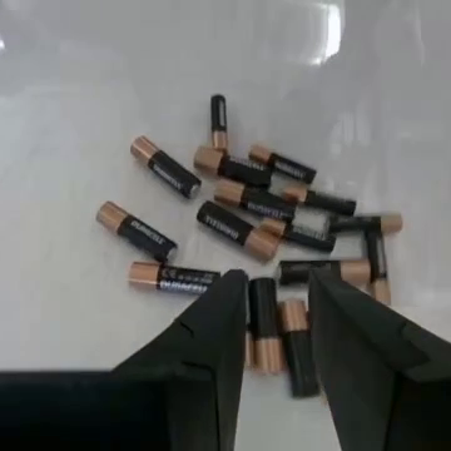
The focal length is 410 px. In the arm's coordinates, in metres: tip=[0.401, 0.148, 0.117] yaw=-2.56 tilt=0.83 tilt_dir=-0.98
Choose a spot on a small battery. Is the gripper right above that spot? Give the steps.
Small battery: pixel (117, 219)
Spot straight below the gripper: (261, 353)
Offset right in the picture ≈ -0.079 m
Offset up in the picture ≈ 0.070 m
Picture right, in the arm's axes = (cos(yaw), sin(yaw)) = (cos(-2.56), sin(-2.56)) = (-0.836, -0.549)
Picture up, in the arm's axes = (-sin(yaw), cos(yaw)) = (0.549, -0.836)
Move = offset right * picture right + offset up * picture up = -0.079 * (-0.836, -0.549) + 0.070 * (0.549, -0.836) = (0.104, -0.015) m
Goal = tip + move = (0.401, 0.148) + (0.104, -0.015) = (0.505, 0.133) m
Length of the move = sqrt(0.104^2 + (-0.015)^2) = 0.105 m
Lined up (within 0.02 m)? 0.105 >= 0.02, so no
